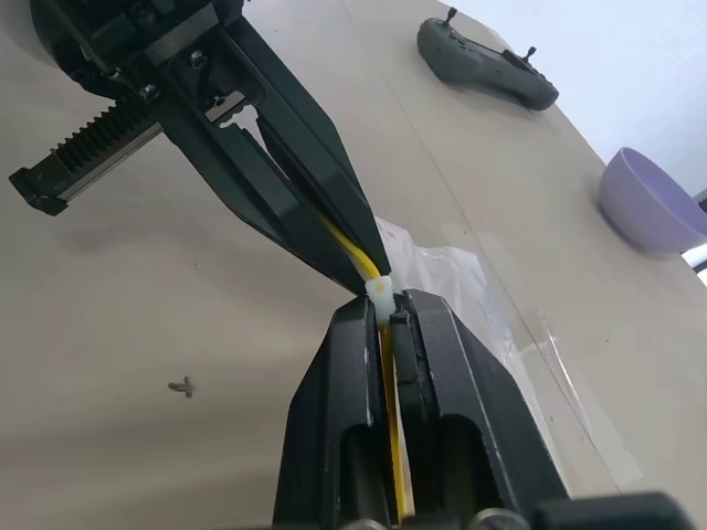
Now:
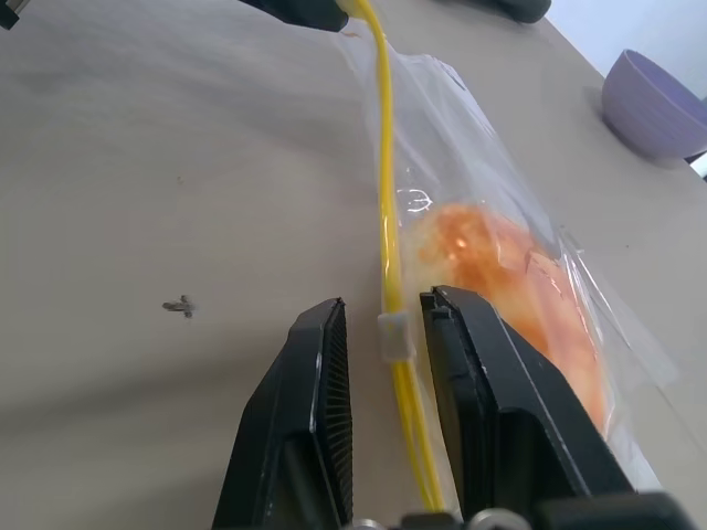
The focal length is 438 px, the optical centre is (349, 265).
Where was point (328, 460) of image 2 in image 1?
on the gripper
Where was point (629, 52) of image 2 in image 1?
[625, 150]
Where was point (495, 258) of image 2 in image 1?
hidden
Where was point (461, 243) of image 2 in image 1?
hidden
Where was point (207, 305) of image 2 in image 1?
[206, 386]
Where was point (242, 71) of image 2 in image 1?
hidden
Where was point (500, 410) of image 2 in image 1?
on the gripper
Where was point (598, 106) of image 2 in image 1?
[595, 195]
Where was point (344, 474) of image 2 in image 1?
on the gripper
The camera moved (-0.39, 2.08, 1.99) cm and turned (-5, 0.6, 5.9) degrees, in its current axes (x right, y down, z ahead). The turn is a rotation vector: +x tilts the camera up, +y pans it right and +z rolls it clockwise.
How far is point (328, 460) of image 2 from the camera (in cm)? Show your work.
Same point in image 1: it moves with the camera, so can't triangulate
Estimated depth ~ 6.4 cm
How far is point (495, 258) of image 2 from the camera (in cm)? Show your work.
Same point in image 1: hidden, so can't triangulate
Estimated depth ~ 12.4 cm
